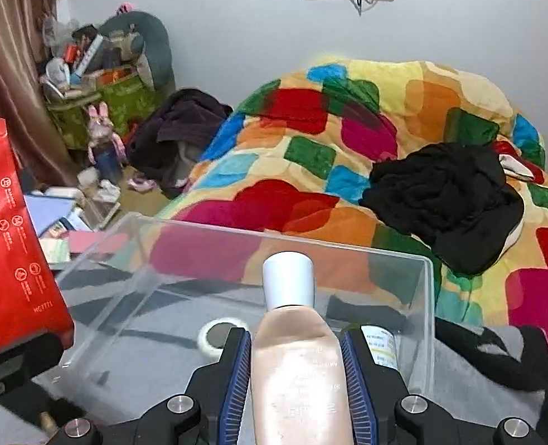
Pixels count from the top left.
**what is distance between the beige tube near <305, 409> and the bin near <428, 320>**
Roughly 11.1cm

**Taking the beige tube near <305, 409> as the closer one, how much farther is the bin near <428, 320>?**
Roughly 8.0cm

**How far from the camera would you say point <106, 67> is?**
Roughly 153.2cm

